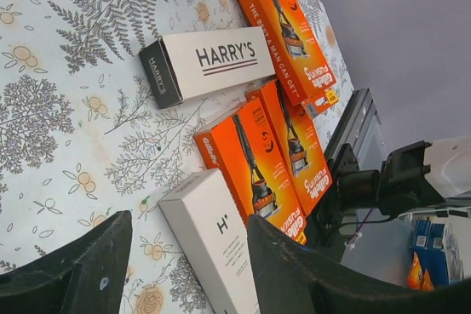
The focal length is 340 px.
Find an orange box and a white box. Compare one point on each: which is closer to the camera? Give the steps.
Orange box: pixel (294, 129), depth ≈ 43.6 cm
White box: pixel (187, 65), depth ≈ 29.1 cm
Compare the depths: 29.1 < 43.6
Closer to the camera: white box
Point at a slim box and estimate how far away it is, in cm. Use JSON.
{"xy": [199, 210], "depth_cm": 28.4}
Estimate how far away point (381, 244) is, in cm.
69.5
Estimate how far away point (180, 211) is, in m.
0.281
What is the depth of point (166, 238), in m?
0.300
